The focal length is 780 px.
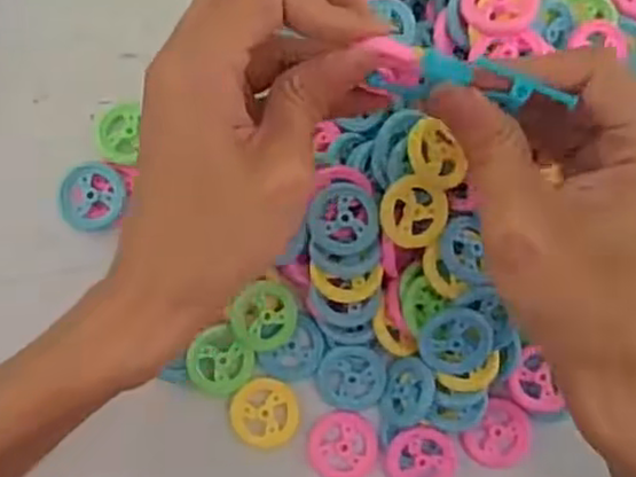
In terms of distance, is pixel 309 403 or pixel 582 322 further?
pixel 309 403

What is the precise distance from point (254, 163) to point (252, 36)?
3.9 centimetres

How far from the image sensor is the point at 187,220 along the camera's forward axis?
9.56 inches

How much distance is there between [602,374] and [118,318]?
0.158 m

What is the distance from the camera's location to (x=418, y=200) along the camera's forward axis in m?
0.327

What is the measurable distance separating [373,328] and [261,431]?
0.065m

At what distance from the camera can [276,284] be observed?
0.340 meters

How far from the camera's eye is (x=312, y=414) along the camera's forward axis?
34.3cm

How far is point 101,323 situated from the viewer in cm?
24.9

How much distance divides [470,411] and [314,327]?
0.246ft

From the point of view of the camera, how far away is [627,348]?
0.852 feet

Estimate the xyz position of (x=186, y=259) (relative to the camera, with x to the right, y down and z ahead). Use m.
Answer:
(-0.041, 0.007, 0.243)

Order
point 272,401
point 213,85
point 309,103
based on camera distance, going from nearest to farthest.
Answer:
point 213,85 < point 309,103 < point 272,401

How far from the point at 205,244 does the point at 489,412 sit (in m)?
0.172

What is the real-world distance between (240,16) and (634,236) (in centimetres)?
13.8

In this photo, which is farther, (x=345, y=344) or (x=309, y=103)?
(x=345, y=344)

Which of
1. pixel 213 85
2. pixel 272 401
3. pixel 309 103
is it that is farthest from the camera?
pixel 272 401

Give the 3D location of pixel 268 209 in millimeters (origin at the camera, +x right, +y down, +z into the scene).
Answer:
(-16, -9, 245)

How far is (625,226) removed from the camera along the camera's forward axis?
0.810 ft

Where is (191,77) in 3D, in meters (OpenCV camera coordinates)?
(-0.039, -0.050, 0.241)

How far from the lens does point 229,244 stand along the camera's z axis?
9.60 inches

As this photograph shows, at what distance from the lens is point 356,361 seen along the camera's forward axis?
34.3 cm
